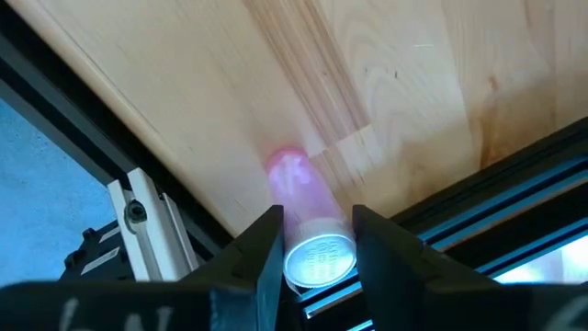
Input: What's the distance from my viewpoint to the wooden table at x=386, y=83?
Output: 0.137 m
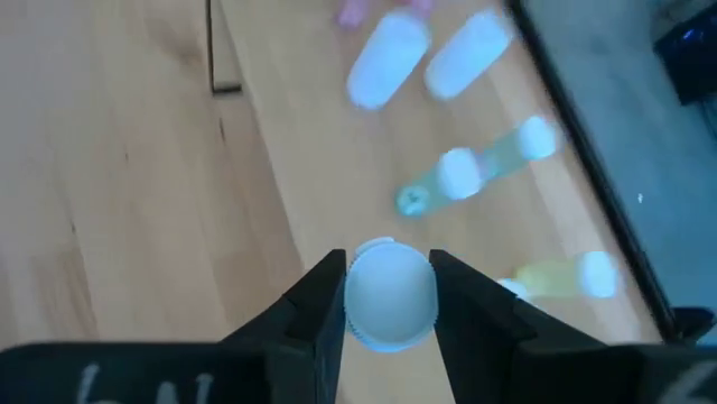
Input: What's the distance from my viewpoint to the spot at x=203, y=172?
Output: 0.352 m
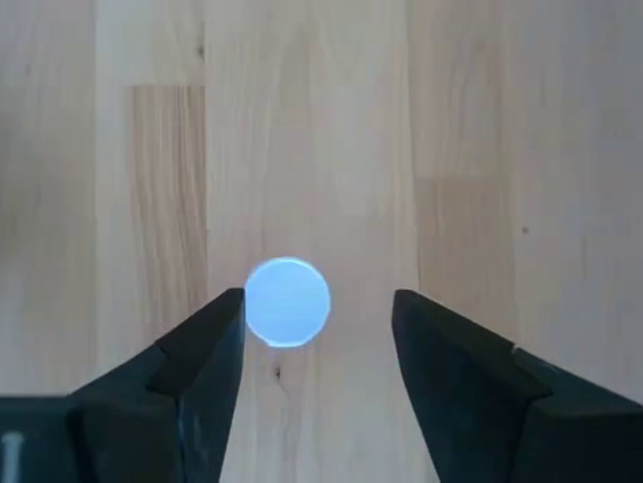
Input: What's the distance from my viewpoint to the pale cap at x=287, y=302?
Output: 0.127 m
